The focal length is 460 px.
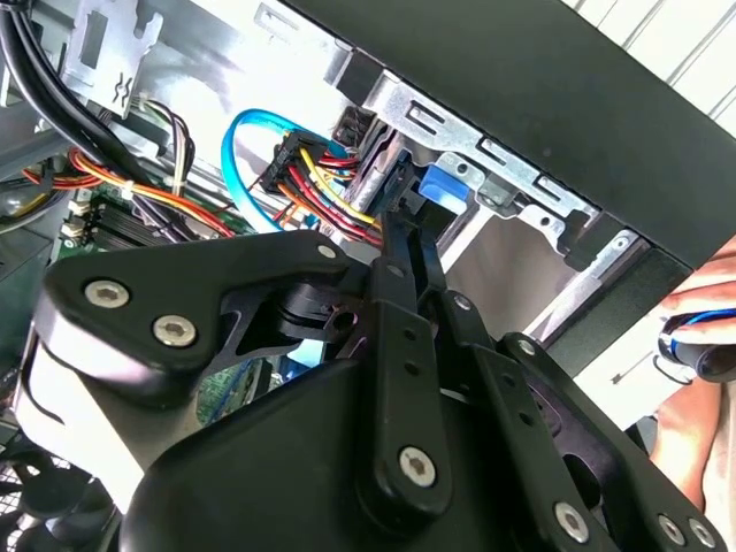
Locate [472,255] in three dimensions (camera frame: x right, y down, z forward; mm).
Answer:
(69, -12, 300)

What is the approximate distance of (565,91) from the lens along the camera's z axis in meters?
0.122

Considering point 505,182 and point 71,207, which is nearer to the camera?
point 505,182

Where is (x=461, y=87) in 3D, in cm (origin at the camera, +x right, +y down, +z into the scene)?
(2.6, -5.0, 12.2)

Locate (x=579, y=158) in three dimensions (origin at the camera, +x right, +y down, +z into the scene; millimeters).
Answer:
(61, -33, 131)

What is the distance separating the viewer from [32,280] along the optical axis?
1.110 feet

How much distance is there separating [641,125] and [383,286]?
0.086 meters

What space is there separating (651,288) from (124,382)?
0.517ft

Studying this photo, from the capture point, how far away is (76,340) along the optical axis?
0.217 feet

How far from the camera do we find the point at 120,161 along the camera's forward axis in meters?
0.215

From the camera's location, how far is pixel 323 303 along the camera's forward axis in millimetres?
110

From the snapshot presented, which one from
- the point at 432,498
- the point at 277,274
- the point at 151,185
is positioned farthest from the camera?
the point at 151,185

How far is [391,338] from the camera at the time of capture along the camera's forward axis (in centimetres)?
9.0

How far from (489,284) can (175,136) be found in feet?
0.639

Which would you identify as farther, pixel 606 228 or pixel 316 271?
pixel 606 228

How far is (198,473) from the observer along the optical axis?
0.058m

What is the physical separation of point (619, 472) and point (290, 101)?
10.55 inches

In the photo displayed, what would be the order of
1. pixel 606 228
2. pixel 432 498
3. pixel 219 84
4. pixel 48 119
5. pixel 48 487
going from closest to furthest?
pixel 432 498
pixel 606 228
pixel 48 119
pixel 219 84
pixel 48 487

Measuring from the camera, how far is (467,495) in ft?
0.238

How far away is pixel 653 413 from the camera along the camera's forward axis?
470mm

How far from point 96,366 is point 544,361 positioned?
99 mm

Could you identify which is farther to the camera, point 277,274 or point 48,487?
point 48,487

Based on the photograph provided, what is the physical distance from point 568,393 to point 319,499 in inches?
2.73
